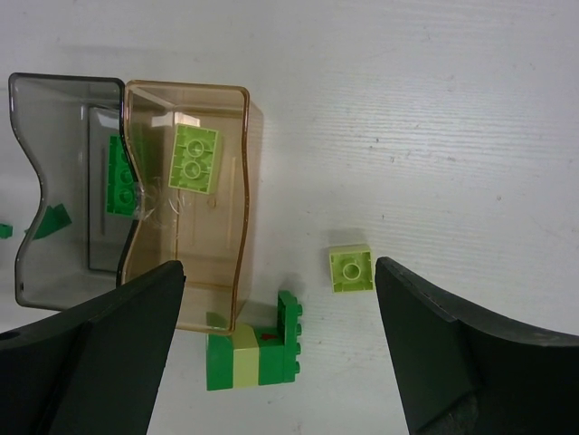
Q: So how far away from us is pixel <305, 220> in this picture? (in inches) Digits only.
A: 11.3
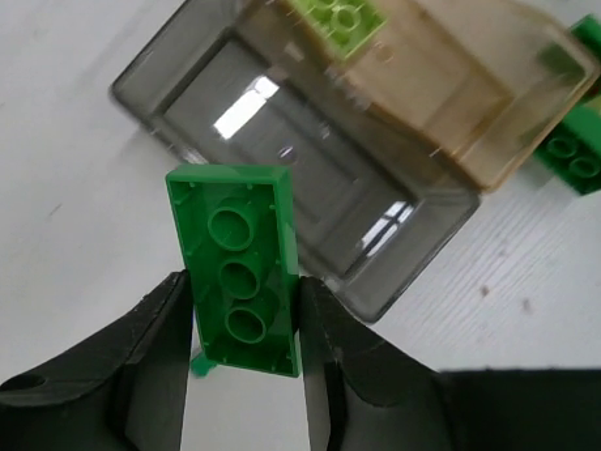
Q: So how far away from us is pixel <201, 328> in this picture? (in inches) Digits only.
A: 5.8
